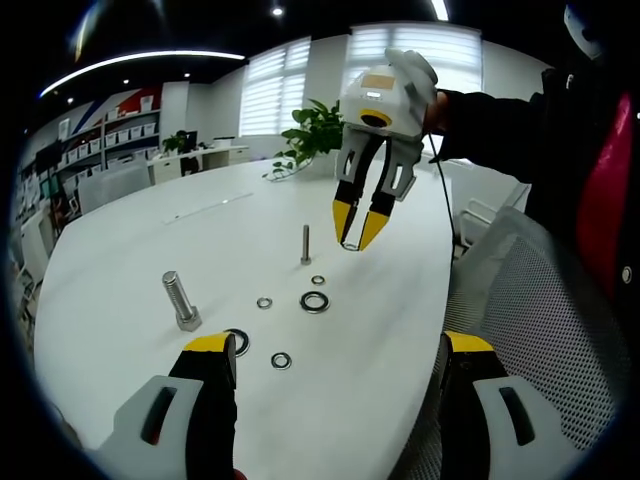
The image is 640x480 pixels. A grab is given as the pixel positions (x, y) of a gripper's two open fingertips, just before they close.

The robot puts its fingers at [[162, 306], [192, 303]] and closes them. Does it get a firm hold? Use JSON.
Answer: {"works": true}

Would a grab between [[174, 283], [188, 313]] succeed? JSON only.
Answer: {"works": true}

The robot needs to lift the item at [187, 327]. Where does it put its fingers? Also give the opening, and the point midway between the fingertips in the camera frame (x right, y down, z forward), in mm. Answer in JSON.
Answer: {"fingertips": [[171, 317], [188, 282]], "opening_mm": 54, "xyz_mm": [-159, 57, 175]}

